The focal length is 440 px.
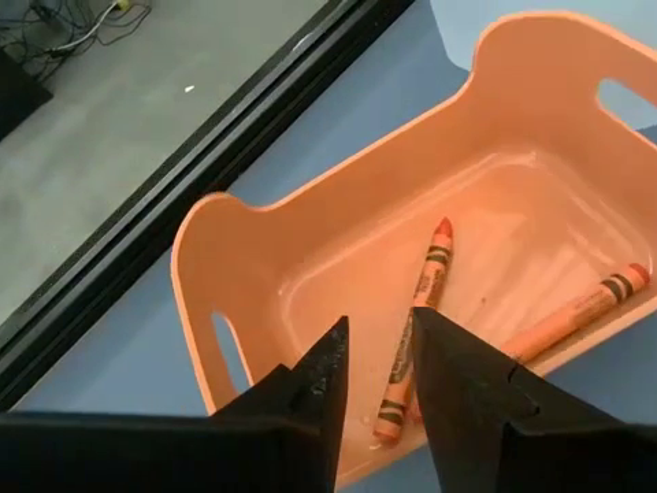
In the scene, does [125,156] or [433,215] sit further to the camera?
[125,156]

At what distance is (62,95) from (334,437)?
255.6 centimetres

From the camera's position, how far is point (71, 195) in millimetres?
1732

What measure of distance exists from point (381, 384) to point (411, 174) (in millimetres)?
84

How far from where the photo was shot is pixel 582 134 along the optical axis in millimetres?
160

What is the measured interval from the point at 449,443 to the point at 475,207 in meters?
0.123

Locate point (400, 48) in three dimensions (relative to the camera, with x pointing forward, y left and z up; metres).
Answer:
(0.249, -0.040, 0.111)

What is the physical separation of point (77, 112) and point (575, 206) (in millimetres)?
2298

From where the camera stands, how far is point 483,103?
0.559ft

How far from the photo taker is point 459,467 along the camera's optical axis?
0.244ft

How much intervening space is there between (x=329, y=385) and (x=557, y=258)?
5.08 inches

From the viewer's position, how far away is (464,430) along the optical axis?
7.1 centimetres

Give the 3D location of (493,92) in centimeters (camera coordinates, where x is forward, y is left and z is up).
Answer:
(16.7, -6.2, 5.8)

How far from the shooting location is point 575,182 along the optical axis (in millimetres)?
172

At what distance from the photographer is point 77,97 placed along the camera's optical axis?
2074mm

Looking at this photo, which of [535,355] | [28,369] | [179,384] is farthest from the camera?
[28,369]

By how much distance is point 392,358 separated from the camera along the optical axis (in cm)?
16.6

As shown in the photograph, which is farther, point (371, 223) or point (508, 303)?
point (371, 223)

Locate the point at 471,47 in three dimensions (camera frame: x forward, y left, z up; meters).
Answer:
(0.206, -0.067, 0.093)

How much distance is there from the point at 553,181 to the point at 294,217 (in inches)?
4.11

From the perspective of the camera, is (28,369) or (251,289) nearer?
(251,289)

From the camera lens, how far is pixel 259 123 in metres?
0.238

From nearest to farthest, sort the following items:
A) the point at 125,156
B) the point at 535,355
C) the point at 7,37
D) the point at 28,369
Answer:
the point at 535,355, the point at 28,369, the point at 125,156, the point at 7,37
